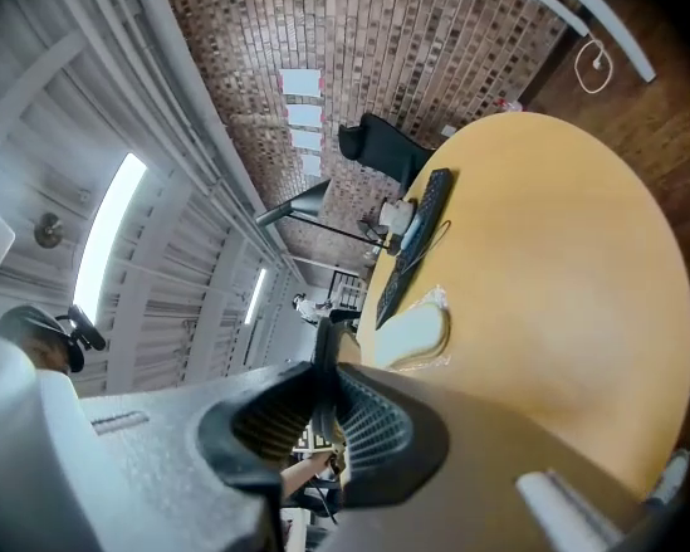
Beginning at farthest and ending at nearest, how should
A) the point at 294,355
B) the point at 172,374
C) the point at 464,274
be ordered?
the point at 294,355 > the point at 172,374 > the point at 464,274

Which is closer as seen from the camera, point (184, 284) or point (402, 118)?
point (402, 118)

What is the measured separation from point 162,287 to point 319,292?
3.774 metres

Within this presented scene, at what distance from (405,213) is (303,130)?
152.2cm

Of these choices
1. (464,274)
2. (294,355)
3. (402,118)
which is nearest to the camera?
(464,274)

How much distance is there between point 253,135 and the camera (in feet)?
4.954

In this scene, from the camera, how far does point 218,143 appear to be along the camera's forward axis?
1.637 metres

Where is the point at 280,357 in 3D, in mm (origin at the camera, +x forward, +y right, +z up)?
(4638, -1665, -2184)

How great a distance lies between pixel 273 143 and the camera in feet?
5.289

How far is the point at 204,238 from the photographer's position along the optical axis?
95.88 inches

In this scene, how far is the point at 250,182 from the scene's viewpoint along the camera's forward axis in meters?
2.362

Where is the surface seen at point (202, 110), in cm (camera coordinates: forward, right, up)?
(117.2, -134.7, 162.8)

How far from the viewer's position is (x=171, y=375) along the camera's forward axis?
2.134 metres

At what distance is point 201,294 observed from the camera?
271.3cm

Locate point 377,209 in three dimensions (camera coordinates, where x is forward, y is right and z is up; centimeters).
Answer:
(241.2, 43.9, 87.3)

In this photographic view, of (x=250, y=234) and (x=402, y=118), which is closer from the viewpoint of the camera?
(x=402, y=118)

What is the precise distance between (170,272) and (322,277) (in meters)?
3.787

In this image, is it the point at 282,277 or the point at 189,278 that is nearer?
the point at 189,278

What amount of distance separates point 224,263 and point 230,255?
0.173m

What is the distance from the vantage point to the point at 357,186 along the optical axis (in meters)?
2.065

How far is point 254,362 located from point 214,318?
232.2 centimetres

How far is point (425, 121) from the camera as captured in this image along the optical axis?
1.126 m

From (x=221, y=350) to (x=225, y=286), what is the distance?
75.66 inches
